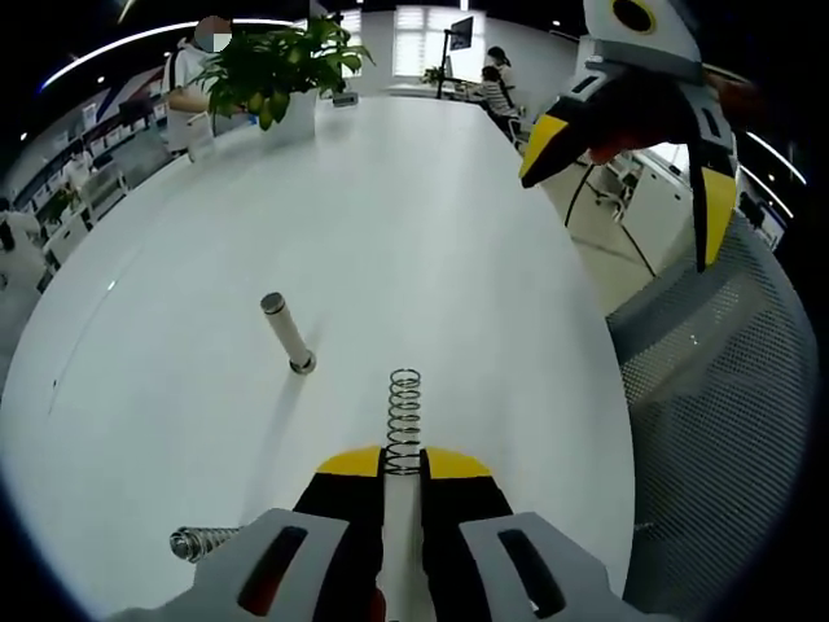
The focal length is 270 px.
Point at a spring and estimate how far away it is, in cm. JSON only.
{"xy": [404, 389], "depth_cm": 15.2}
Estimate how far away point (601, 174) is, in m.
2.170
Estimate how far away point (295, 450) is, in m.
0.126
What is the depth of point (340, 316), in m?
0.183
